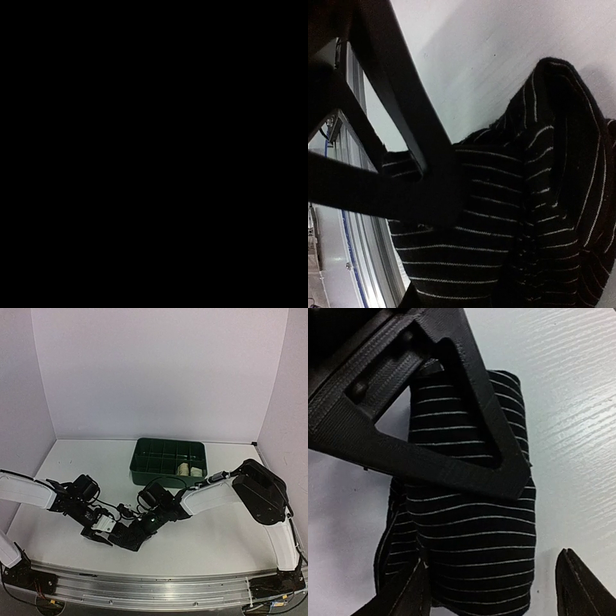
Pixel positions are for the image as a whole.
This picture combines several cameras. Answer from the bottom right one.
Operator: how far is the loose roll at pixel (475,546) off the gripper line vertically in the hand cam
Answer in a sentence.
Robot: It's 12 mm up.
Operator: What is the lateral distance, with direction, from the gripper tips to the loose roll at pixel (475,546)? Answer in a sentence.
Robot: My estimate is 7 mm to the left.
